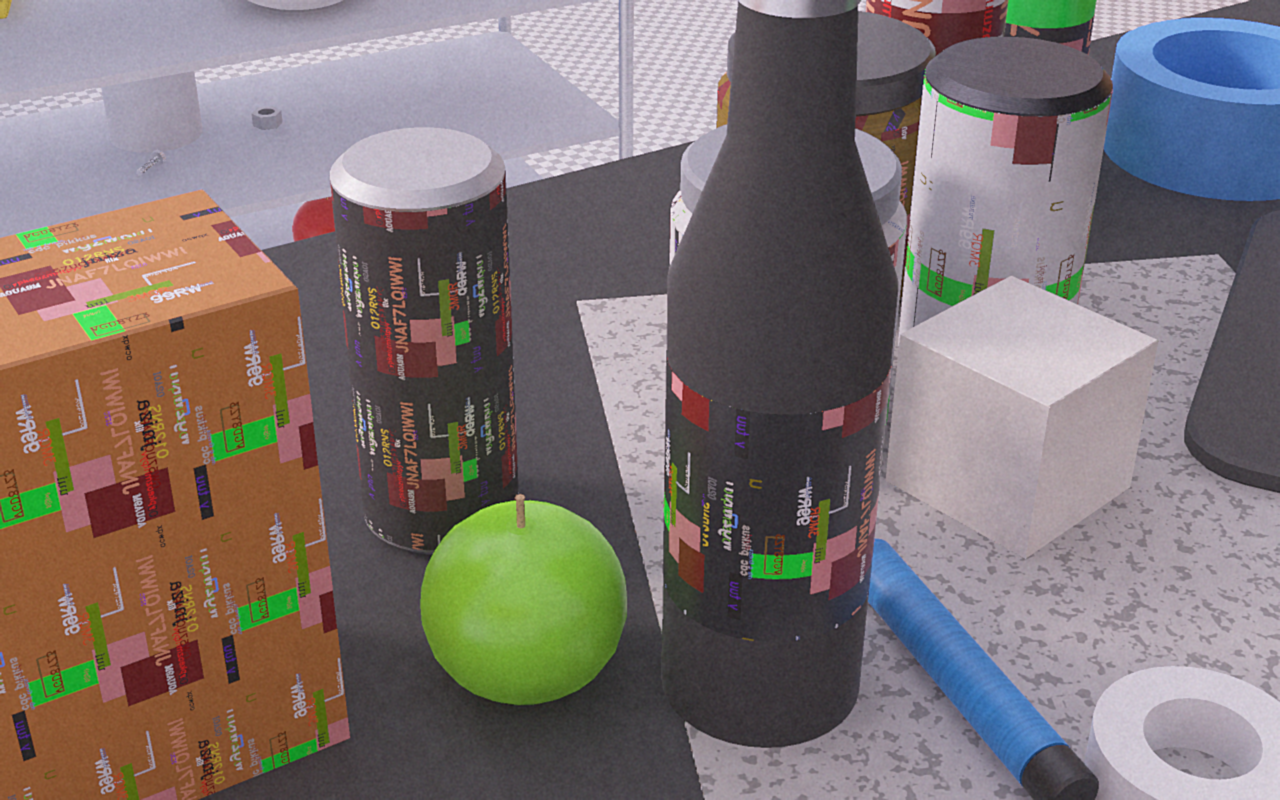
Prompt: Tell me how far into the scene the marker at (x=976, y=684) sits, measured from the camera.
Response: Approx. 50.1 cm.

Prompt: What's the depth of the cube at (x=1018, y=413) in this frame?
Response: Approx. 55.4 cm.

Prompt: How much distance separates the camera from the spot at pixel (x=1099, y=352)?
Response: Approx. 57.1 cm.

